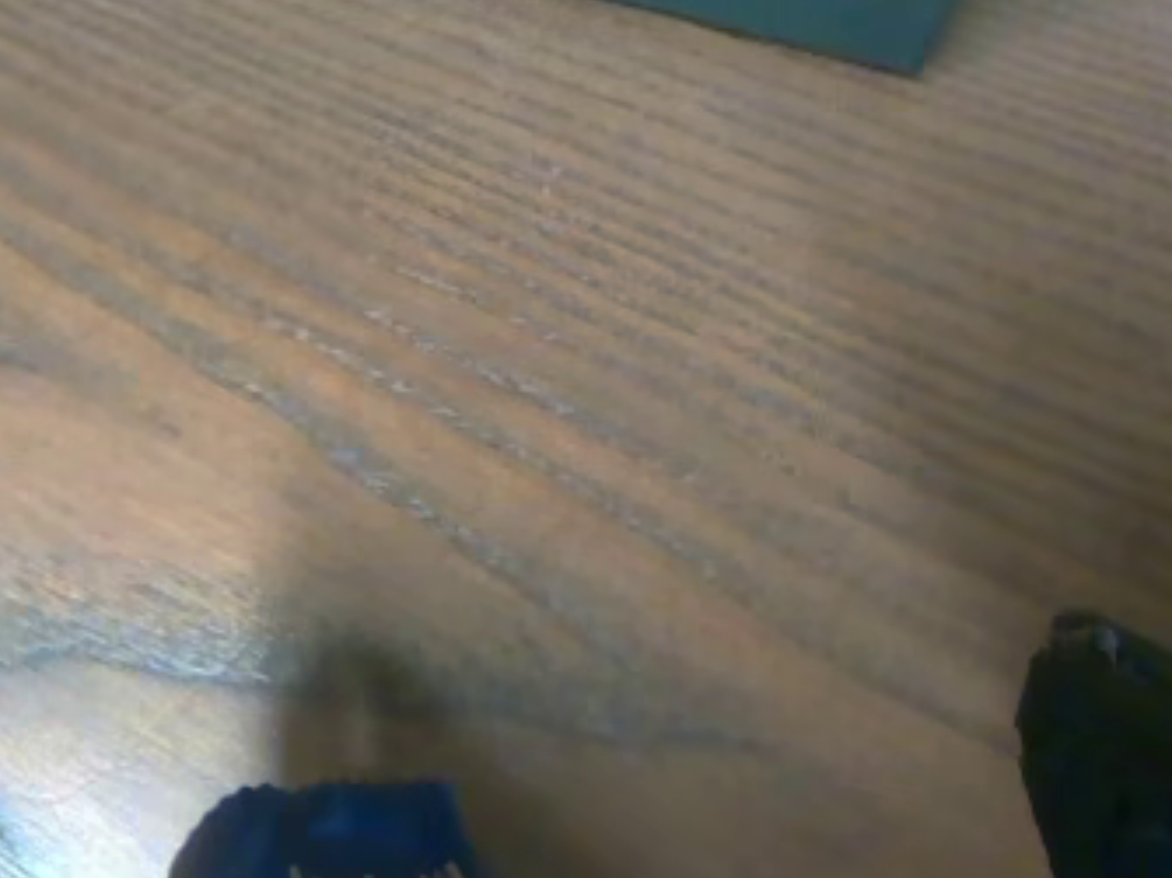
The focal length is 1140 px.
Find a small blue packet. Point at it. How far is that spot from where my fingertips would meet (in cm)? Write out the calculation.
Where the fingertips would meet: at (463, 706), depth: about 9.5 cm
Small blue packet: at (341, 851), depth: about 11.9 cm
Ahead = object depth - fingertip depth = 11.9 - 9.5 = 2.4 cm
Right of the fingertips: about -1.3 cm
Down from the fingertips: about 2.4 cm
Straight-line distance = sqrt(ahead^2 + right^2 + down^2) = sqrt(2.4^2 + (-1.3)^2 + 2.4^2) = 3.6 cm
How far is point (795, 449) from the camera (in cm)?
15.7
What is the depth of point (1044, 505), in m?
0.151
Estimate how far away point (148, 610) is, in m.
0.152
